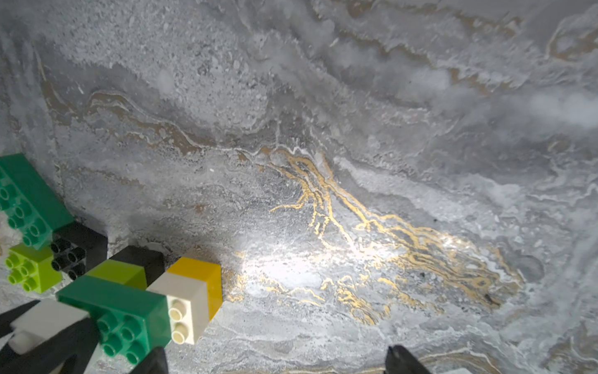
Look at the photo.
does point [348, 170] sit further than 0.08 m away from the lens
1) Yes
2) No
1) Yes
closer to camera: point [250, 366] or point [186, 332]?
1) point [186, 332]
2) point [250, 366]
1) point [186, 332]
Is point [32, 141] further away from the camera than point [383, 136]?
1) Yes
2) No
1) Yes
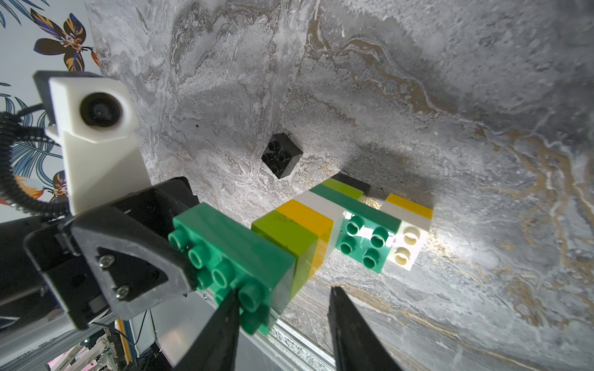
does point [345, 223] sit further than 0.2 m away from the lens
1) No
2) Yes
1) No
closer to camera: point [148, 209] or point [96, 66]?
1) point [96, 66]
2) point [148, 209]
2) point [148, 209]
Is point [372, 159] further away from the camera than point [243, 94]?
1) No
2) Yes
1) No
